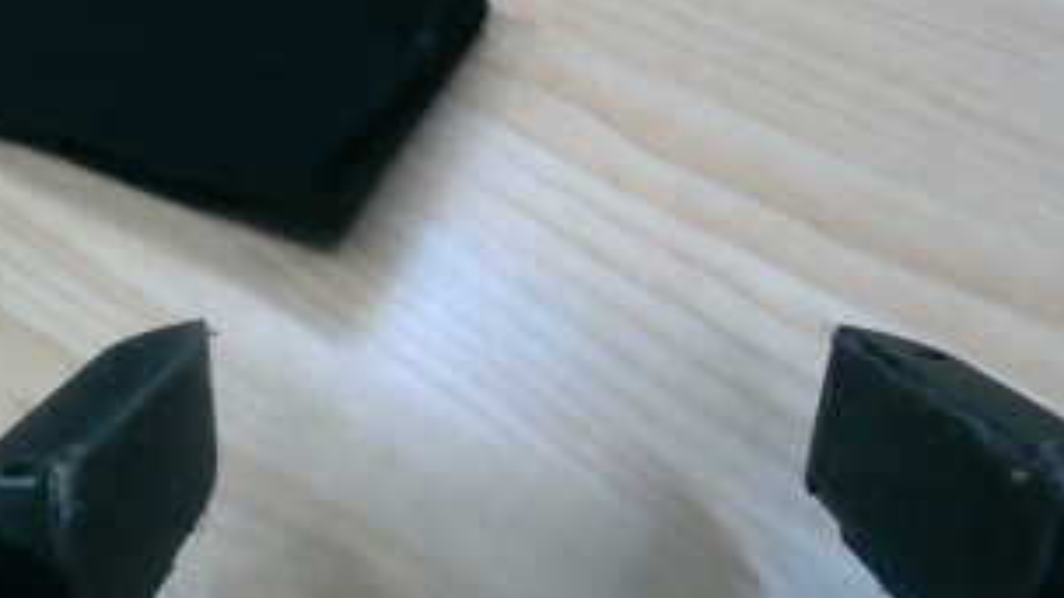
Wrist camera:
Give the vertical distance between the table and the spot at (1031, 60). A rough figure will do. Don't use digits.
Zero centimetres.
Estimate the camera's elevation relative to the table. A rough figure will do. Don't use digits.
Twelve centimetres.
